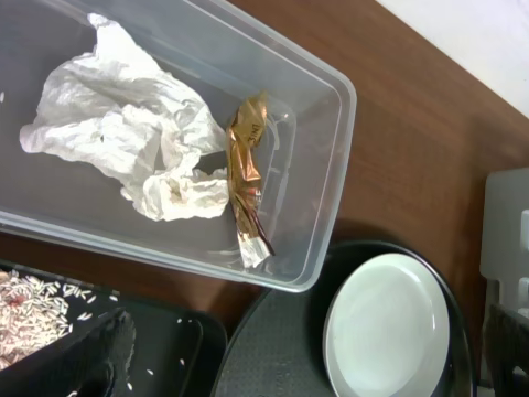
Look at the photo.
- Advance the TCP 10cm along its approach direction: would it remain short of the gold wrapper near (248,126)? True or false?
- true
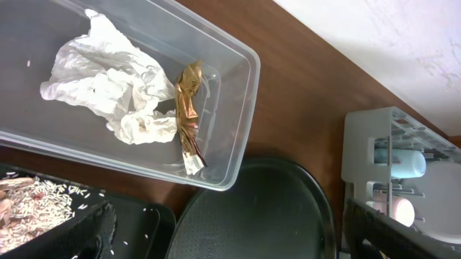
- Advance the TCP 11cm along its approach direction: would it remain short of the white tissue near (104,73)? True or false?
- true
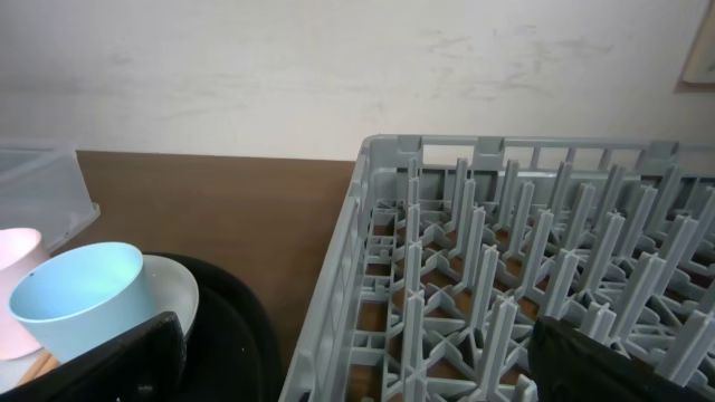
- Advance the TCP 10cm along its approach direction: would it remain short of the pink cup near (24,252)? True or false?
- true
